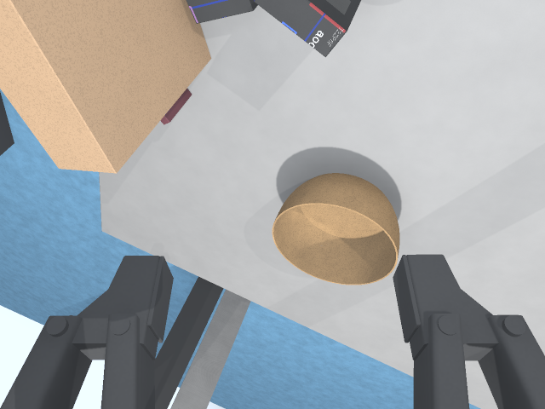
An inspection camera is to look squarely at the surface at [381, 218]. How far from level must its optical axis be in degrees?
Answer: 2
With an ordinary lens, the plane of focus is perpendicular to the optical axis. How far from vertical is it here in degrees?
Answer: 39
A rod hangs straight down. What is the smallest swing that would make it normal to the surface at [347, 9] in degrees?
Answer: 90
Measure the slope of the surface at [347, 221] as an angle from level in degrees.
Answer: 0
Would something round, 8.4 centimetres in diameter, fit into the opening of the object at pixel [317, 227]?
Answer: yep
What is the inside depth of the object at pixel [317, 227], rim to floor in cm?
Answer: 7.0
